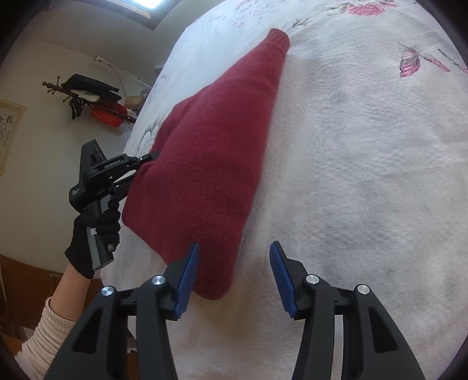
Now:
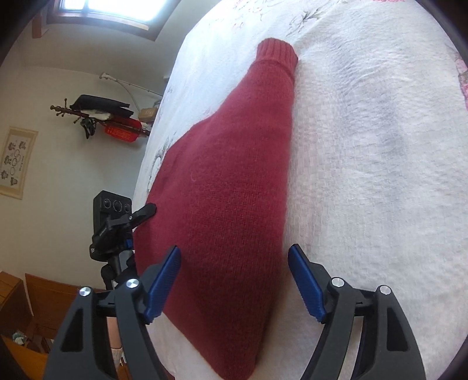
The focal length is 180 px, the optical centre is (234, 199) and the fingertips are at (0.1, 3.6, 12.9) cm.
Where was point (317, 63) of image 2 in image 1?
[296, 57]
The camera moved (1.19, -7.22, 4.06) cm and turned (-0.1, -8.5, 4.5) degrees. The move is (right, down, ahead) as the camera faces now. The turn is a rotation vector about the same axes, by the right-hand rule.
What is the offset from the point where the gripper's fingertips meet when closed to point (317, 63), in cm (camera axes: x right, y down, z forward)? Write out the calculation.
Match in image 1: (296, 57)
Lens distortion: too large to triangulate
Estimated depth ≈ 13.3 cm
Right of the camera ≈ 8.7 cm
Down from the camera ≈ -14.2 cm
From the fingertips = (right, down, depth) − fingertips = (8.7, -14.2, 13.3) − (0.1, 3.6, 12.9) = (8.6, -17.8, 0.4) cm
Between the fingers? no
